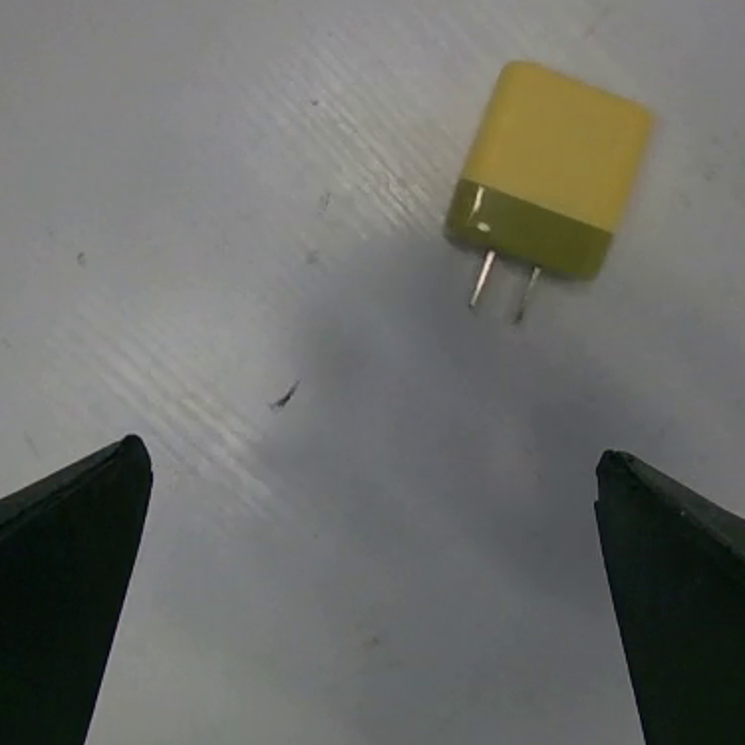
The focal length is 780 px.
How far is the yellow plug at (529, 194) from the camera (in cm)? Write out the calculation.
Actual span ≈ 4.1 cm
Opposite edges: (463, 169), (617, 228)
Span in pixels = √((617 − 463)² + (228 − 169)²) = 165 px
Distance = focal length × actual span ÷ span in pixels = 780 × 4.1 ÷ 165 = 19.4 cm
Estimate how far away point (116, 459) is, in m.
0.135
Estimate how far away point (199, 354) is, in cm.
22.5
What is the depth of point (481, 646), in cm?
23.7
